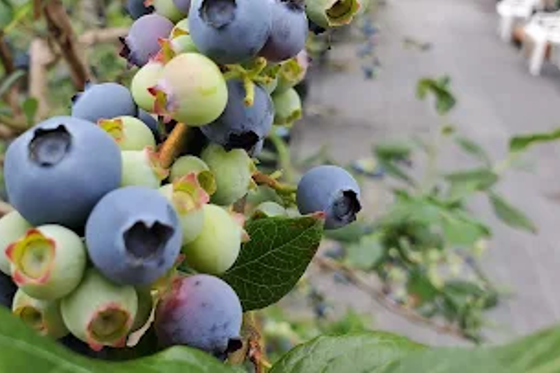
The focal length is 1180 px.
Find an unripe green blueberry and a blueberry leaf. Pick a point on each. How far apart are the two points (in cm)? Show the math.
Unripe green blueberry: at (100, 311), depth ≈ 16.9 cm
Blueberry leaf: at (274, 259), depth ≈ 19.9 cm
Gap in the image plane ≈ 2.8 cm
Depth gap = 19.9 − 16.9 = 3.0 cm
Total distance = √(gap in the image plane² + depth gap²) = √(2.8² + 3.0²) = 4.1 cm
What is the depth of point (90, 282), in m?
0.17
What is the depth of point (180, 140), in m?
0.20
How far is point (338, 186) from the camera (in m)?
0.21
